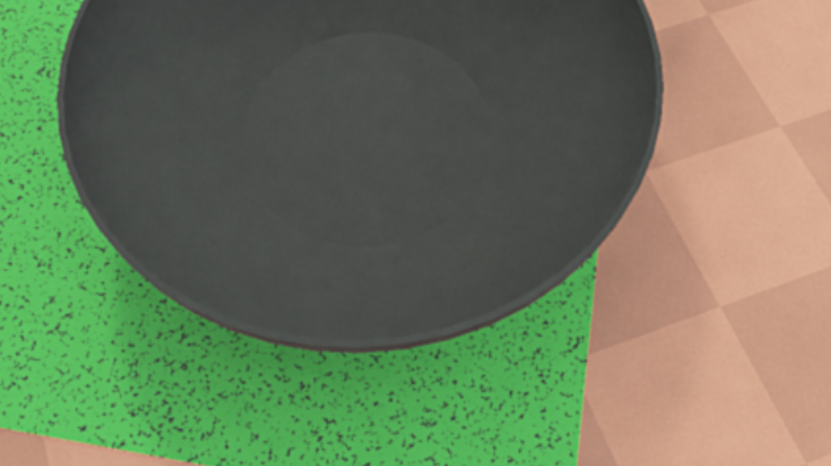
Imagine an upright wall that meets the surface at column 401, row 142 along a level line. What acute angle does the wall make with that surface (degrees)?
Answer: 90
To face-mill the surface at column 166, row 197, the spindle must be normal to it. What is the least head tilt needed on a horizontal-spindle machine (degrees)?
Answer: 55
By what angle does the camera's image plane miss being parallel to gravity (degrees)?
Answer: 65
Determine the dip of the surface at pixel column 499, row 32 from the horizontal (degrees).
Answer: 28
